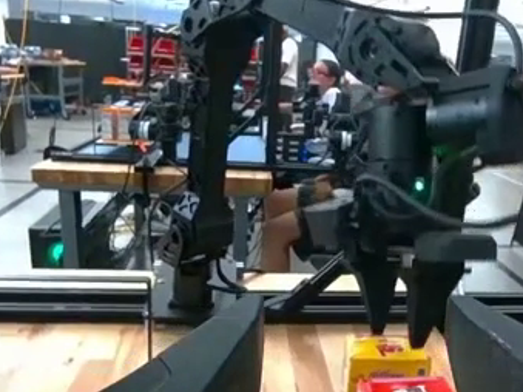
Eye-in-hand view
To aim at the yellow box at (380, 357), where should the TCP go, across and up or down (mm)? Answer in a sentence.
The move is 45 mm to the right and 195 mm down.
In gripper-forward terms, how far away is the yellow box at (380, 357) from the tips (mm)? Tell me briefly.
276 mm along the approach axis.
